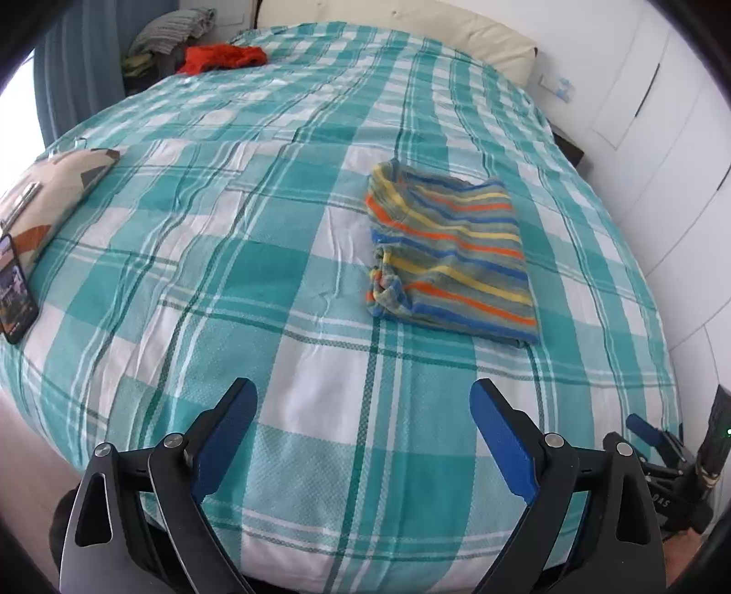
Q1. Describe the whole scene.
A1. A bed with a teal and white plaid cover fills most of the view, with a multicolored striped piece of fabric lying folded on it. A cream headboard and a bundle of red fabric are at the far end, and a phone and a patterned cushion are at the left edge. Two dark gripper fingers with blue pads reach in from the bottom.

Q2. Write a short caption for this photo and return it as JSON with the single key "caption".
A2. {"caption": "Gripper facing a folded striped cloth on a plaid bed"}

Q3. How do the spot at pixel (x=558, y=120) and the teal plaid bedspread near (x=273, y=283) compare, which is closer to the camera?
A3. The teal plaid bedspread near (x=273, y=283).

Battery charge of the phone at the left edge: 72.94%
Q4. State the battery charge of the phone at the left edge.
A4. The phone's battery charge is 72.94%.

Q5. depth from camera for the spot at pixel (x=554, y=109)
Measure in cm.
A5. Approx. 120.6 cm.

